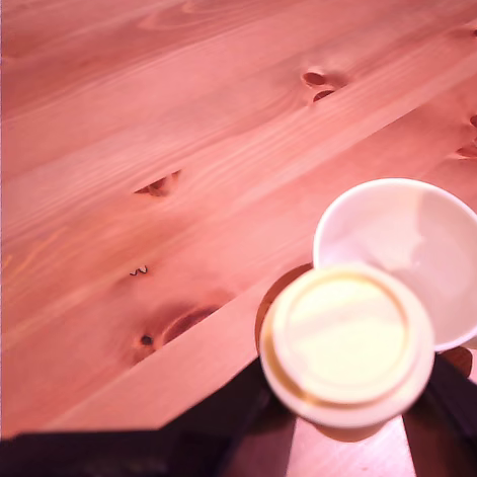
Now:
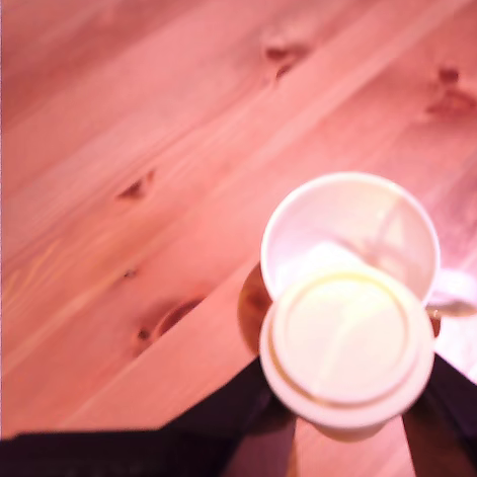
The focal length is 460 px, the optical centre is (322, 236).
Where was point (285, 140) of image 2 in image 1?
[318, 158]
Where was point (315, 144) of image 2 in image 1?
[348, 166]
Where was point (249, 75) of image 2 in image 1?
[286, 94]
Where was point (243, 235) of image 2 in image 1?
[268, 246]
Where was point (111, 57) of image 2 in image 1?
[149, 58]
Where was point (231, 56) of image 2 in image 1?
[270, 75]
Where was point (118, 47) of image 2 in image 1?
[157, 50]
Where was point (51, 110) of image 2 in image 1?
[78, 98]
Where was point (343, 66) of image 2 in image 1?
[379, 99]
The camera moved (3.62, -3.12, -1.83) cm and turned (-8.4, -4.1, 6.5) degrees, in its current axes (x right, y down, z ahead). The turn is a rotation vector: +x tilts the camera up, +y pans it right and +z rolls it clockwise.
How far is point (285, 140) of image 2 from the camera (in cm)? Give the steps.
Match in image 1: (318, 158)
Lens distortion: small
Without the rotation = (318, 158) rotated by (8.4, 4.1, -6.5) degrees = (338, 85)
Shift in y = 85 − 140 = -55 px
Pixels from centre = 85 − 236 = -151 px
Depth = (focal length × move down − pixels from centre × move ahead) / shift = (460 × (-3.12) − (-151) × (-1.83)) / (-55) = (-1435.2 − 276.33) / (-55) = -1711.53 / (-55) = 31.1 cm
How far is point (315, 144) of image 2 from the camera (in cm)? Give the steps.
Match in image 1: (348, 166)
Lens distortion: small
Without the rotation = (348, 166) rotated by (8.4, 4.1, -6.5) degrees = (370, 90)
Shift in x = 370 − 315 = 55 px
Pixels from centre = 370 − 322 = 48 px
Depth = (focal length × move right − pixels from centre × move ahead) / shift = (460 × 3.62 − 48 × (-1.83)) / 55 = (1665.2 − (-87.84)) / 55 = 1753.04 / 55 = 31.9 cm
